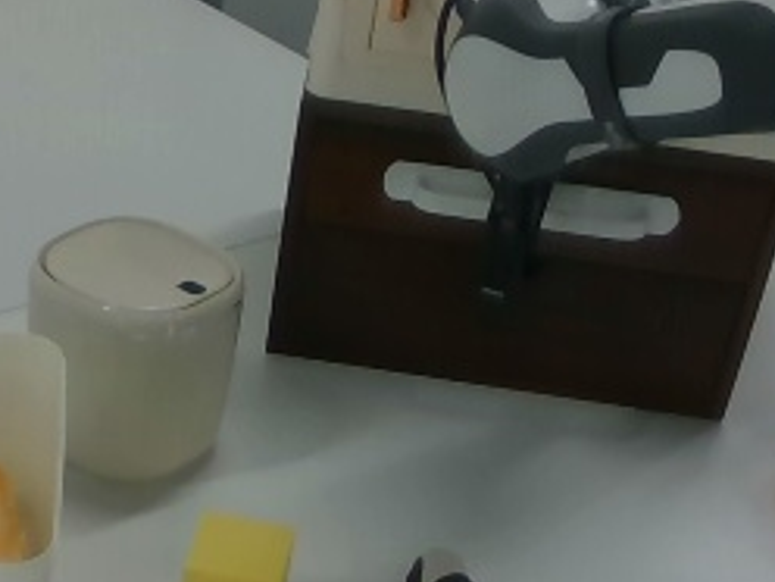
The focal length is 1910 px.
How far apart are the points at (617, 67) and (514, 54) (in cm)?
7.7
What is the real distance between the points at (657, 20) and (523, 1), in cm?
12.0
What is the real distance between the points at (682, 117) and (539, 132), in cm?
10.7
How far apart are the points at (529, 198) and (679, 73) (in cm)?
33.6
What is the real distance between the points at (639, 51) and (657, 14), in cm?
1.9
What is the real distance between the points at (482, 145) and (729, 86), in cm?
18.6
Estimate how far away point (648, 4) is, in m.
0.996
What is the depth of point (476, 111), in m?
1.006
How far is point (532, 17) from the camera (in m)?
0.978
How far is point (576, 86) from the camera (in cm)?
93.9
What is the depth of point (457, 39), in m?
1.012
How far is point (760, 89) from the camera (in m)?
0.841
